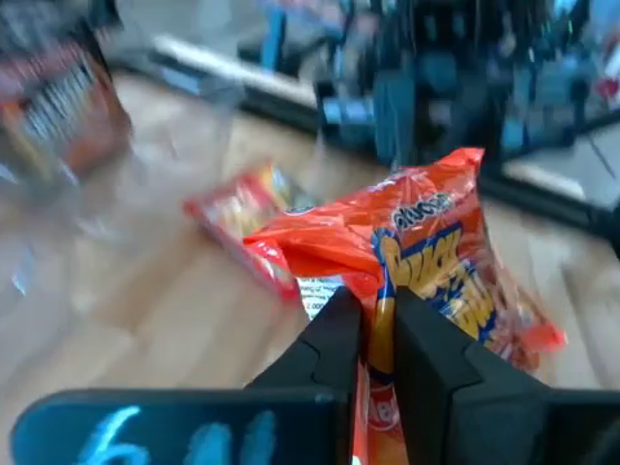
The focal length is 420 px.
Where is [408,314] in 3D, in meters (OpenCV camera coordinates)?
(0.021, 0.017, 0.087)

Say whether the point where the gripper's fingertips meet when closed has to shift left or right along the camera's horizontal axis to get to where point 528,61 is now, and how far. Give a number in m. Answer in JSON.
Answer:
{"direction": "right", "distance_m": 0.118}

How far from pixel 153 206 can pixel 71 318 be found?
13.9 cm

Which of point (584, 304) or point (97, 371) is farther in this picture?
point (584, 304)

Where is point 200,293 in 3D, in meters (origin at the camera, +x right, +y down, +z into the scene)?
(-0.084, 0.048, 0.330)

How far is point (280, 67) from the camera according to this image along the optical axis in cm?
179.0

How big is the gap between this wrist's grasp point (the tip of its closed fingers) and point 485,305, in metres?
0.053

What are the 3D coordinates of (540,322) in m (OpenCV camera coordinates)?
(0.193, 0.075, 0.335)

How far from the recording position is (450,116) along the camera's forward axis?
254 millimetres

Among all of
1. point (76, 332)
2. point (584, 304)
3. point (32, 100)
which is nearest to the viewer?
point (76, 332)

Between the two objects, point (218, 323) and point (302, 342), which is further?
point (218, 323)

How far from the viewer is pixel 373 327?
98 millimetres

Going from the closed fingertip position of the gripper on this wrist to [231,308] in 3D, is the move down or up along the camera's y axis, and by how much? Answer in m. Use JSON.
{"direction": "down", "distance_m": 0.038}

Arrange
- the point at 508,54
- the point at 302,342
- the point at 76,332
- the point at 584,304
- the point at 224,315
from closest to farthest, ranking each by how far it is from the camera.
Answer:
the point at 302,342
the point at 508,54
the point at 76,332
the point at 224,315
the point at 584,304

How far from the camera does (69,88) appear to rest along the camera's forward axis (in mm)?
387

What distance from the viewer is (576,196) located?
1.891 ft

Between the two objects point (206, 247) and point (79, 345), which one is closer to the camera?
point (79, 345)

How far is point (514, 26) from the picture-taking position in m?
0.256

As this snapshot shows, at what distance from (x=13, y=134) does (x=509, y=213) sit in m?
0.543

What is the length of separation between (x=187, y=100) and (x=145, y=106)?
6.5cm

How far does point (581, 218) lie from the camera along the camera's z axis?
543 mm

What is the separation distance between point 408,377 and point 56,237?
342mm

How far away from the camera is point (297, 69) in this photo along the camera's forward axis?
207.8cm

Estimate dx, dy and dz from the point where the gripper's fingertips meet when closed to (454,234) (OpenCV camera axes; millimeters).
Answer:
(30, -19, 28)

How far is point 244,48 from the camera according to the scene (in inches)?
81.41

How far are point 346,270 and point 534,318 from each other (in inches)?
11.67

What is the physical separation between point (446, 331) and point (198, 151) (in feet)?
1.510
